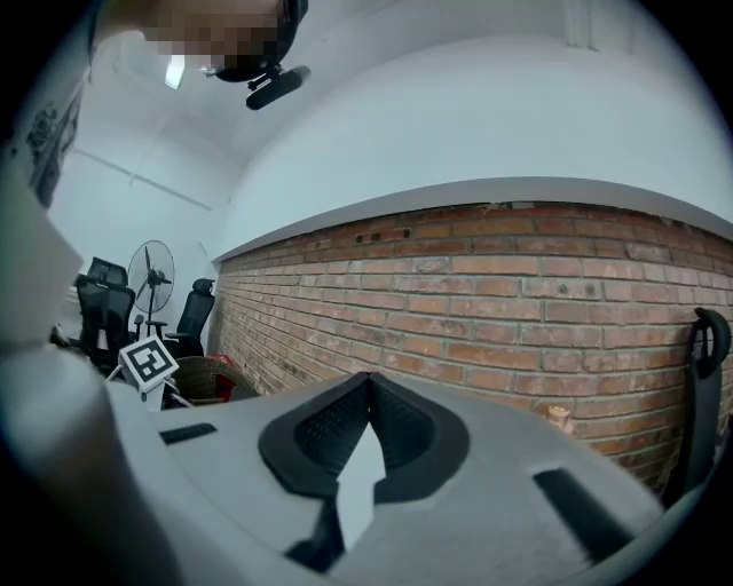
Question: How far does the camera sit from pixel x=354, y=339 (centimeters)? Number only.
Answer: 57.1

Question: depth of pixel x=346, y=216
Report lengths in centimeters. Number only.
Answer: 60.8

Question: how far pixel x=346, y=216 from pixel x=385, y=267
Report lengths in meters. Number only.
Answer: 0.242

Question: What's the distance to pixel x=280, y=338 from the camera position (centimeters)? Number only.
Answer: 80.3

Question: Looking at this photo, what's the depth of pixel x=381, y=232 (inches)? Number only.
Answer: 24.0

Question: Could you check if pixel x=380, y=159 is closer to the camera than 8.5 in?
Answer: No.

